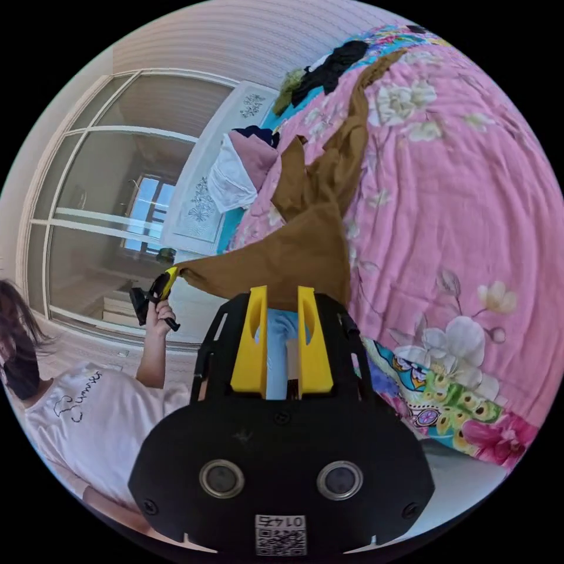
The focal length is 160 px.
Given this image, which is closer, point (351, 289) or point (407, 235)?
point (407, 235)

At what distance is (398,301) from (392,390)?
0.12m

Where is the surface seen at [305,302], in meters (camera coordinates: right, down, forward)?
(0.014, 0.009, 0.103)

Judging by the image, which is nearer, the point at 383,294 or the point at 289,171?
the point at 383,294

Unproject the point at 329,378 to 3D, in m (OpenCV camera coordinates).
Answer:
(0.019, 0.037, 0.061)

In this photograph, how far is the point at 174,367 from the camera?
112.2cm

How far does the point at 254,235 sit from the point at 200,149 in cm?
109.1

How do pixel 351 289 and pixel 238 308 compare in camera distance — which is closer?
pixel 238 308

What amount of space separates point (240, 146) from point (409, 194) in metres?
0.62

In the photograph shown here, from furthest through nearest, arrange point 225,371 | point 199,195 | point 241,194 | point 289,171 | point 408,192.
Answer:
point 199,195 > point 241,194 > point 289,171 > point 408,192 > point 225,371

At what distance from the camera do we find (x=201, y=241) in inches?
42.88

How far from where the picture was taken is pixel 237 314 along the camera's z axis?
9.3 cm

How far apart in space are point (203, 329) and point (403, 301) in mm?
1622

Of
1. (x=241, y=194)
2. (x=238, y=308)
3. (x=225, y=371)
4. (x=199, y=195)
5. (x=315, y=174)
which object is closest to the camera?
(x=225, y=371)

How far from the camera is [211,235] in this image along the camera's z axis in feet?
3.63

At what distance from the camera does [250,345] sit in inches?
2.97

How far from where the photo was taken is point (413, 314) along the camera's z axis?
0.415ft

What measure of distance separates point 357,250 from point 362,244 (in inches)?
0.42

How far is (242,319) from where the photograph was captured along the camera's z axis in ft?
0.29

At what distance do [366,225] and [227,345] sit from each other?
206mm

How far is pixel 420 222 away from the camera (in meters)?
0.13

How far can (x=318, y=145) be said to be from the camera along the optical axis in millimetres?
316

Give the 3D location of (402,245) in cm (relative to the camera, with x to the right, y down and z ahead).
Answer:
(12.5, -4.5, 14.5)
